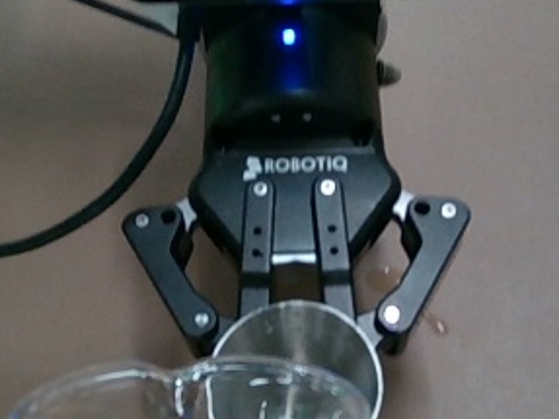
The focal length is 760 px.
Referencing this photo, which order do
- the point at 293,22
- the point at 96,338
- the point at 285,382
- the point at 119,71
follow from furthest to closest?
1. the point at 119,71
2. the point at 96,338
3. the point at 293,22
4. the point at 285,382

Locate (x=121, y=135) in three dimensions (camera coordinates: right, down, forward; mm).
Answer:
(-95, -44, 453)

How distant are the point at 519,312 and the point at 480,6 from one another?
20.3 cm

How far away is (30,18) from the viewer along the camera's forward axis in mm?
519

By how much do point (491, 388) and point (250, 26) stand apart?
198mm

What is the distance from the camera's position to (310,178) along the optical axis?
0.26 meters

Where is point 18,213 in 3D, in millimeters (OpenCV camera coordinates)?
(-151, 2, 433)

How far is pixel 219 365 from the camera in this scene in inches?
9.66

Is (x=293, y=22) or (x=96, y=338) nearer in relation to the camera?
(x=293, y=22)

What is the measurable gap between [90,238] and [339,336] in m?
0.23

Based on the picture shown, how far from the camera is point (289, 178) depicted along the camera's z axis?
25.7cm

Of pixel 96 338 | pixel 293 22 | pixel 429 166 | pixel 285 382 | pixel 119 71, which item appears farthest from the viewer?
pixel 119 71

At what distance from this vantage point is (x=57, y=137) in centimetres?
45.9

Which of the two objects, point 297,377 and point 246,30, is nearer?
point 297,377

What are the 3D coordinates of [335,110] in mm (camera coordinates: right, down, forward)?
(19, -33, 254)

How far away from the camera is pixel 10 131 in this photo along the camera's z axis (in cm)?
46.7

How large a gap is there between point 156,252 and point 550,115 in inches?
10.22

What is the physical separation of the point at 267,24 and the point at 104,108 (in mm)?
233

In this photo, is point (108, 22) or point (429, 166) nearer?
point (429, 166)

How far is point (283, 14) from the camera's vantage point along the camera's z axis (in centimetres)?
25.7

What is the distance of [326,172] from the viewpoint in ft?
0.84

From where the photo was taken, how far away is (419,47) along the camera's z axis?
455 mm
